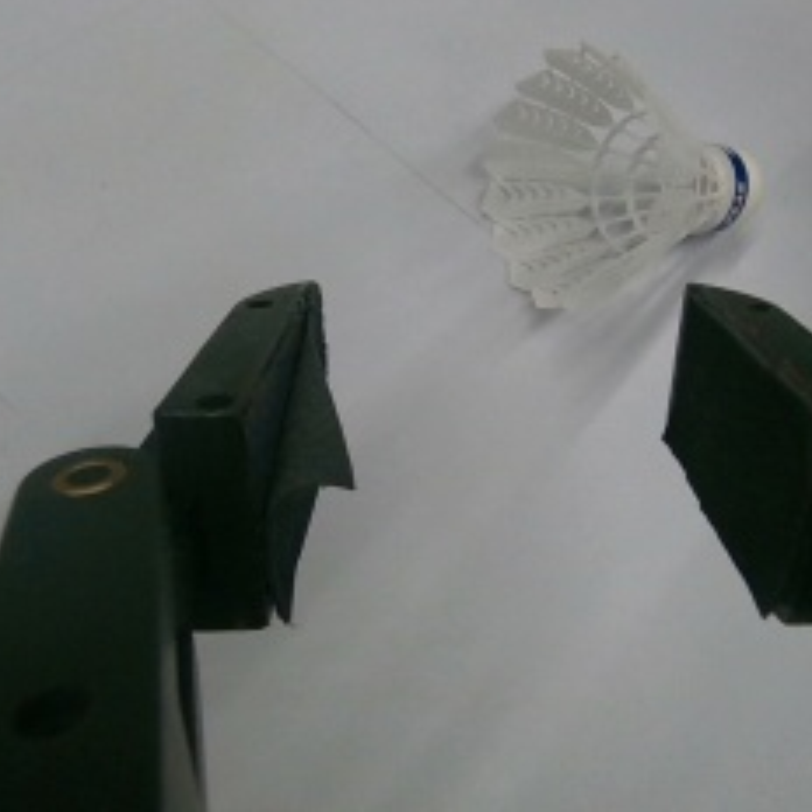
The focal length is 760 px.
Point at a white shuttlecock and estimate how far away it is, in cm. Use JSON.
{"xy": [607, 183], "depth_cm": 22.8}
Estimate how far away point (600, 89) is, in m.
0.195
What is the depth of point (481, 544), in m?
0.181
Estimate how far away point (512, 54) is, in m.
0.245
